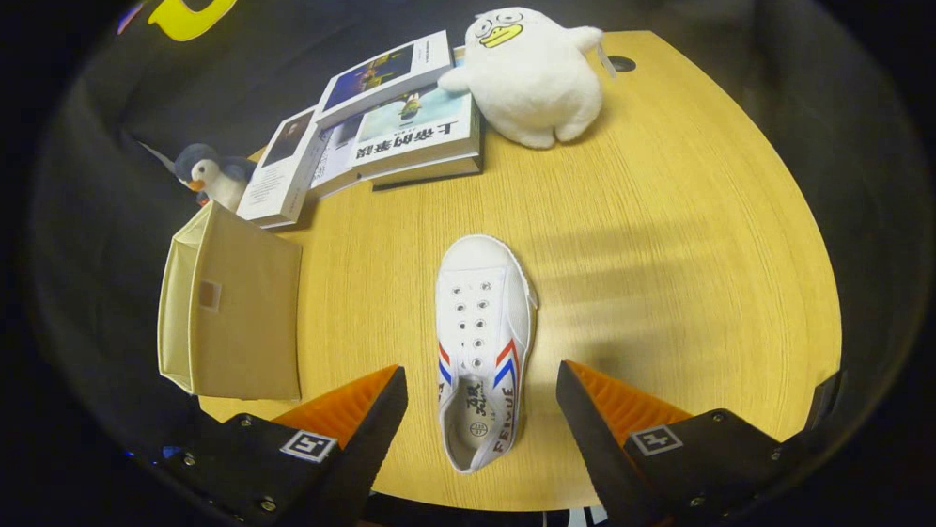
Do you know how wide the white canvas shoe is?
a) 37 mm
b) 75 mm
b) 75 mm
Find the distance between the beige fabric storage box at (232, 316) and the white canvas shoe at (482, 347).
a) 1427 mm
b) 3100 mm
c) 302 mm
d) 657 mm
c) 302 mm
